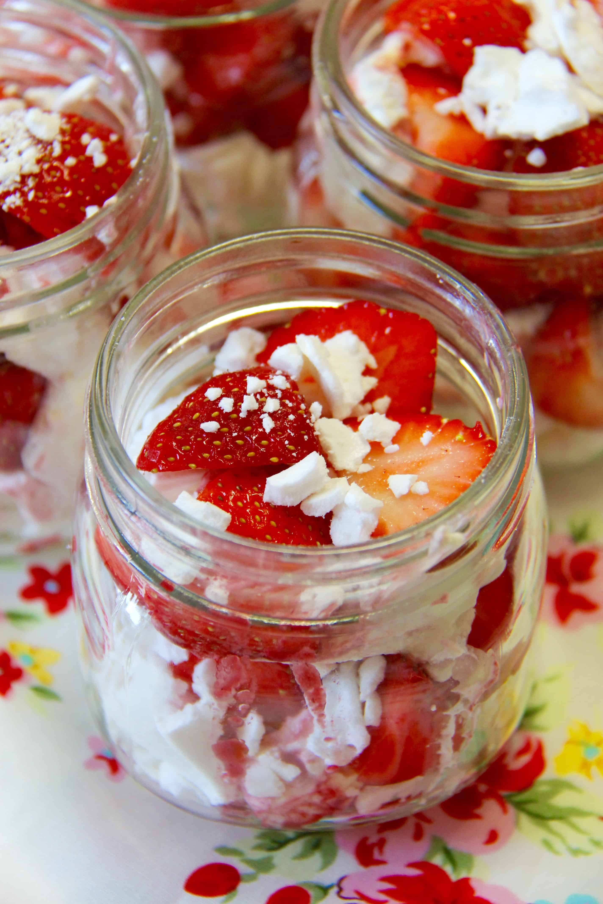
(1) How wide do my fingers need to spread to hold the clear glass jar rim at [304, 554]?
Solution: I'd estimate 7.1 centimetres.
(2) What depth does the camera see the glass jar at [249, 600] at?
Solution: 23.1 centimetres.
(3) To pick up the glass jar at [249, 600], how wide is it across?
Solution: Around 7.8 centimetres, I'd say.
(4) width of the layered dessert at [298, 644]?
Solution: It measures about 7.5 centimetres.
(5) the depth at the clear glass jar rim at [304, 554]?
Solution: Around 22.4 centimetres.
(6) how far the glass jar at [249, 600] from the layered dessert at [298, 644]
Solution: approx 1.1 centimetres
